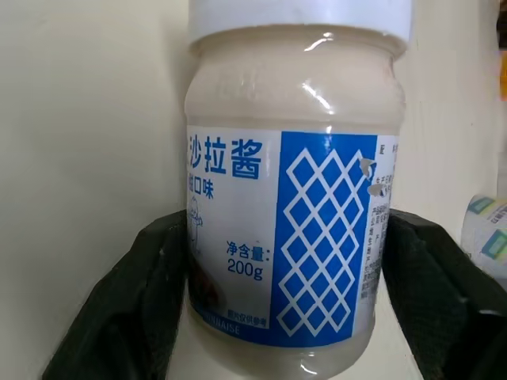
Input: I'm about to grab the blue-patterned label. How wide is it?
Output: Around 4.8 cm.
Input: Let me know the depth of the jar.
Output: Around 6.0 cm.
